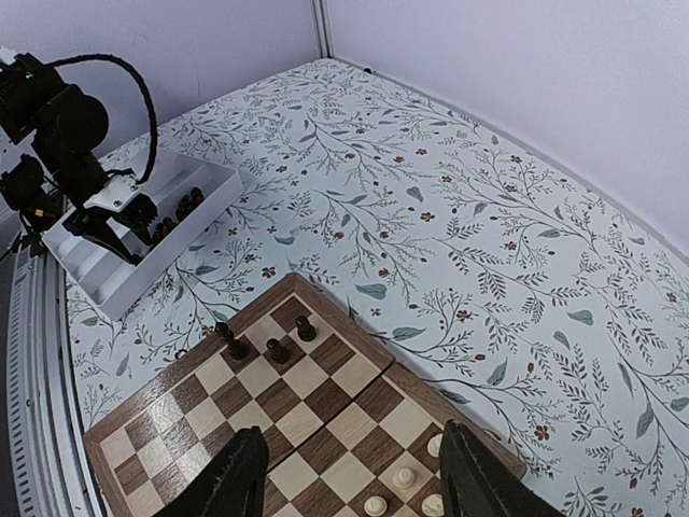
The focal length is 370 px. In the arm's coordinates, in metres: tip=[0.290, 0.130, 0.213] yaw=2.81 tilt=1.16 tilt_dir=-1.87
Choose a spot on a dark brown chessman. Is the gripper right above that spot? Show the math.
Dark brown chessman: at (238, 350)
Going straight down, the gripper lands at: (373, 490)
Error right in the image ≈ -0.113 m
Error up in the image ≈ 0.119 m
Image right, in the arm's axes = (cos(yaw), sin(yaw)) = (cos(2.81), sin(2.81)) = (-0.946, 0.326)
Image up, in the arm's axes = (-sin(yaw), cos(yaw)) = (-0.326, -0.946)
Move = error right × image right + error up × image up = -0.113 × (-0.946, 0.326) + 0.119 × (-0.326, -0.946) = (0.068, -0.149) m
Goal = tip + move = (0.290, 0.130) + (0.068, -0.149) = (0.358, -0.019) m
Distance to move = √(0.068² + (-0.149)²) = 0.164 m
Lined up (within 0.02 m)? 0.164 ≥ 0.02, so no
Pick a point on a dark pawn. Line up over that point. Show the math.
Dark pawn: at (305, 329)
Going straight down, the gripper lands at: (373, 490)
Error right in the image ≈ -0.051 m
Error up in the image ≈ 0.134 m
Image right, in the arm's axes = (cos(yaw), sin(yaw)) = (cos(2.81), sin(2.81)) = (-0.946, 0.326)
Image up, in the arm's axes = (-sin(yaw), cos(yaw)) = (-0.326, -0.946)
Move = error right × image right + error up × image up = -0.051 × (-0.946, 0.326) + 0.134 × (-0.326, -0.946) = (0.005, -0.143) m
Goal = tip + move = (0.290, 0.130) + (0.005, -0.143) = (0.295, -0.013) m
Distance to move = √(0.005² + (-0.143)²) = 0.143 m
Lined up to begin with (within 0.02 m)? 0.143 ≥ 0.02, so no
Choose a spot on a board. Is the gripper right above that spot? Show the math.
Board: at (158, 438)
Going straight down, the gripper lands at: (373, 490)
Error right in the image ≈ -0.186 m
Error up in the image ≈ 0.034 m
Image right, in the arm's axes = (cos(yaw), sin(yaw)) = (cos(2.81), sin(2.81)) = (-0.946, 0.326)
Image up, in the arm's axes = (-sin(yaw), cos(yaw)) = (-0.326, -0.946)
Move = error right × image right + error up × image up = -0.186 × (-0.946, 0.326) + 0.034 × (-0.326, -0.946) = (0.165, -0.093) m
Goal = tip + move = (0.290, 0.130) + (0.165, -0.093) = (0.455, 0.037) m
Distance to move = √(0.165² + (-0.093)²) = 0.189 m
Lined up (within 0.02 m)? 0.189 ≥ 0.02, so no
